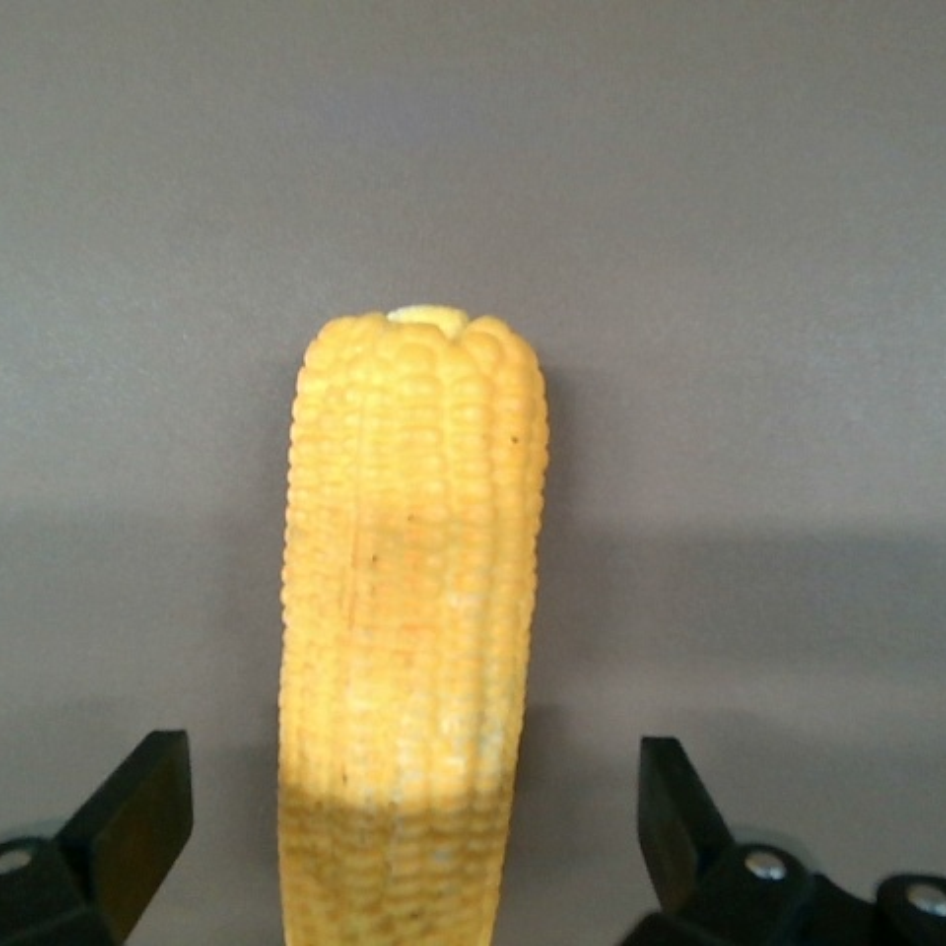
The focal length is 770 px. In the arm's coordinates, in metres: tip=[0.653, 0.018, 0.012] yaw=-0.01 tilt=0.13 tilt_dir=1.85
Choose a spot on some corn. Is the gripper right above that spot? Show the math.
Corn: pixel (416, 473)
Going straight down, the gripper lands at: (421, 753)
Offset right in the image ≈ 0.003 m
Offset up in the image ≈ 0.060 m
Image right, in the arm's axes = (cos(yaw), sin(yaw)) = (cos(-0.01), sin(-0.01)) = (1.000, -0.010)
Image up, in the arm's axes = (-sin(yaw), cos(yaw)) = (0.010, 1.000)
Move = offset right × image right + offset up × image up = 0.003 × (1.000, -0.010) + 0.060 × (0.010, 1.000) = (0.004, 0.060) m
Target = tip + move = (0.653, 0.018) + (0.004, 0.060) = (0.657, 0.078) m
Distance to move = √(0.004² + 0.060²) = 0.060 m
Lined up (within 0.02 m)? 0.060 ≥ 0.02, so no
